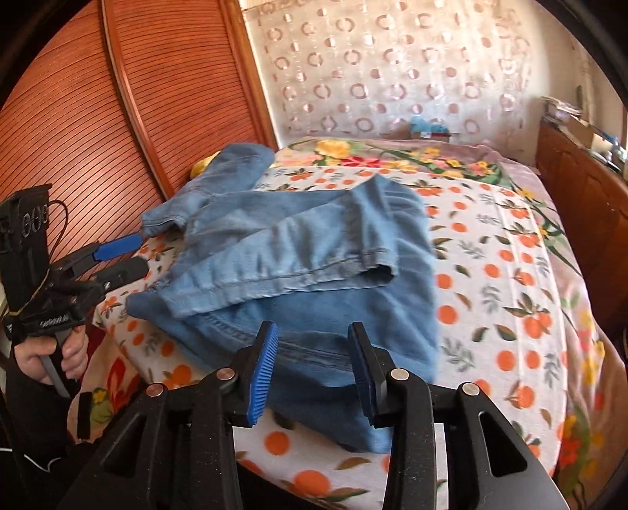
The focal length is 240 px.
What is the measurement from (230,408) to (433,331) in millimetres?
172

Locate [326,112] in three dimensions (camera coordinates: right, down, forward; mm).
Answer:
(129, -1370, 1852)

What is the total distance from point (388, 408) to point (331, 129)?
2.30 metres

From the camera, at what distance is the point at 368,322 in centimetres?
19.3

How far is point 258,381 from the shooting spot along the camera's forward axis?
78 millimetres

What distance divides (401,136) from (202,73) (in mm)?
1610

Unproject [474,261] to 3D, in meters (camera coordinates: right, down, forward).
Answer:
(0.203, -0.007, 0.257)

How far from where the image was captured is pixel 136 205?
2.332ft

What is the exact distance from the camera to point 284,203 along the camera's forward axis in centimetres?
34.2

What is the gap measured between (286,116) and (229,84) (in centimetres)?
119.9

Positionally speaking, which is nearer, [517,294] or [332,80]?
[517,294]

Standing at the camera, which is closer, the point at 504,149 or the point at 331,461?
the point at 331,461

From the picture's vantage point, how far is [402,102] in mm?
1537

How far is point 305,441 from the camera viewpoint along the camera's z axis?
0.16 meters

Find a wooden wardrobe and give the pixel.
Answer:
[98, 118]

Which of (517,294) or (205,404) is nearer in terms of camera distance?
(205,404)

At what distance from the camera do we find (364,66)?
1.42m

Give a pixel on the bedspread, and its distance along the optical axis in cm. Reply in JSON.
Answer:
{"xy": [510, 275], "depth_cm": 23.0}

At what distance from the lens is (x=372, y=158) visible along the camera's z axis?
1.12 meters
